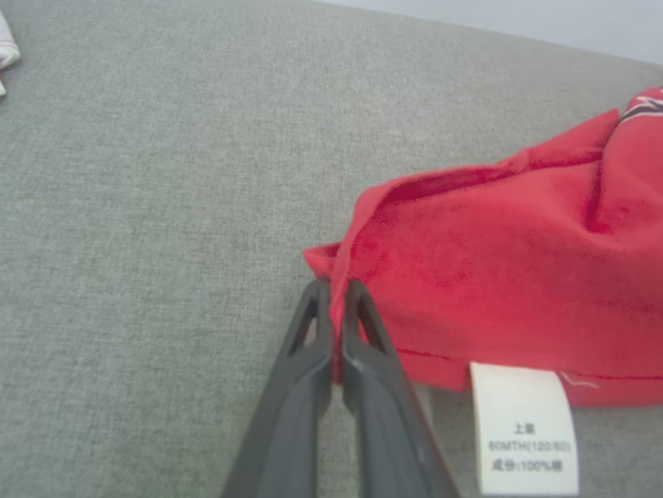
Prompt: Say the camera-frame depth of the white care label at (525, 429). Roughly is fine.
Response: 11 cm

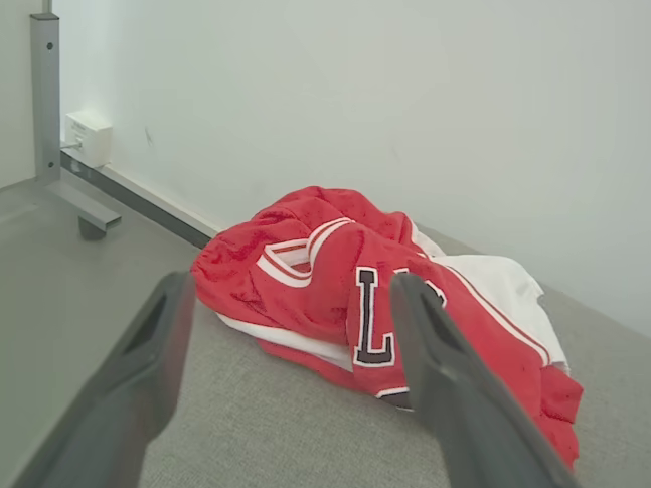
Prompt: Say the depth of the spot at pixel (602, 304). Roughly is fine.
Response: 72 cm

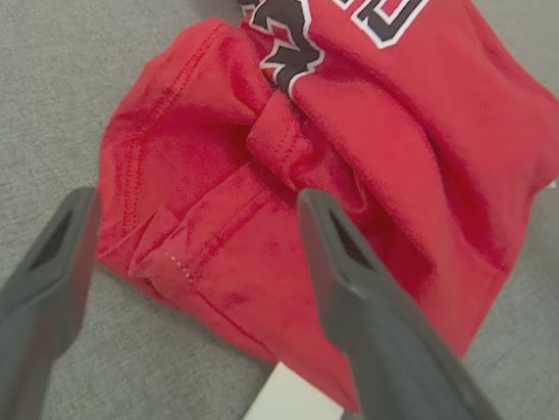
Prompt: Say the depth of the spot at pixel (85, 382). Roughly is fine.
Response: 15 cm

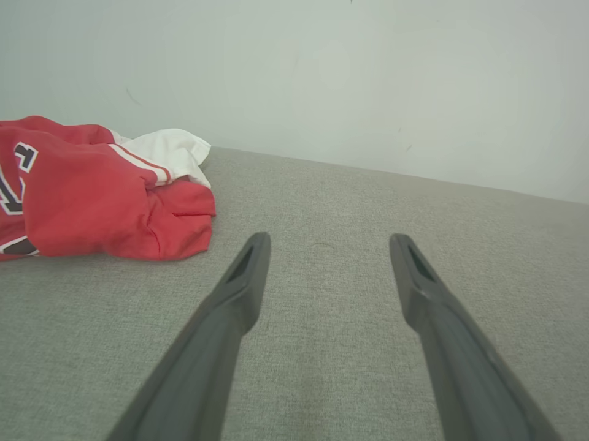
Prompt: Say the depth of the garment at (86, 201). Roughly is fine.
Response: 24 cm

